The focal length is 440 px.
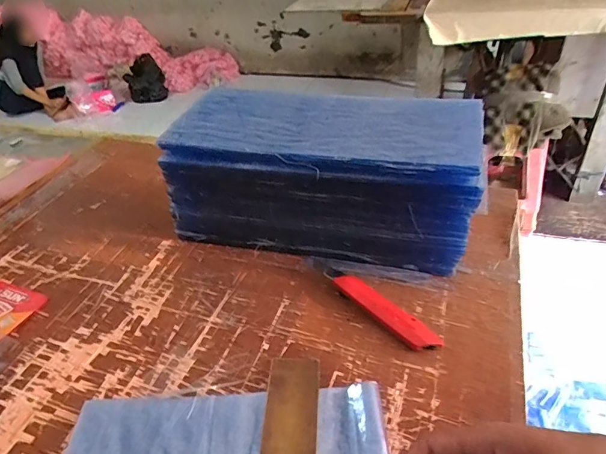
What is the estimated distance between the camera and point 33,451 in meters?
0.400

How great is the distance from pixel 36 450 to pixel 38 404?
49 millimetres

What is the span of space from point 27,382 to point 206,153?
1.015 feet

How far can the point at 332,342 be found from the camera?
0.473 metres

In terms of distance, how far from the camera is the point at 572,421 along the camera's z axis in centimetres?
127.2

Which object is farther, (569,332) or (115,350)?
(569,332)

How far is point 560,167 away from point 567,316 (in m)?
0.685

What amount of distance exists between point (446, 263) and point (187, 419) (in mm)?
333

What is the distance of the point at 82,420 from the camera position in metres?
0.406

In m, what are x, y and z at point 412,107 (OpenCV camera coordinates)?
(0.138, -0.151, 0.553)

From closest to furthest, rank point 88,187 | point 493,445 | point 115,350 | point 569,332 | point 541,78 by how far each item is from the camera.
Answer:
point 493,445 → point 115,350 → point 88,187 → point 541,78 → point 569,332

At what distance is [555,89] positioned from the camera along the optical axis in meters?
1.603

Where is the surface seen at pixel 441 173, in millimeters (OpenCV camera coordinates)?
(143, -55, 452)

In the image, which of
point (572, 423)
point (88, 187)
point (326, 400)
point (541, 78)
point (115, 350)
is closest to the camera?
point (326, 400)

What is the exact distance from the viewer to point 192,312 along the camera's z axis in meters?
0.517

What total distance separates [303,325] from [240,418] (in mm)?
126

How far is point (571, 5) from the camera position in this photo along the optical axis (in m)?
1.126

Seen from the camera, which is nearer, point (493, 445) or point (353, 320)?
point (493, 445)

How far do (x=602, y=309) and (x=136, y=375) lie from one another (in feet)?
6.712

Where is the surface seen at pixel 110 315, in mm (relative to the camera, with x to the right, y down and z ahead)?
(-229, 105, 521)

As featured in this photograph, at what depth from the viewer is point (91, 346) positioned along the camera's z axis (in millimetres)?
488

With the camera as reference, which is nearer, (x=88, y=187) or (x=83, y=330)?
(x=83, y=330)

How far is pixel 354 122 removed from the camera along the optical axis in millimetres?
540
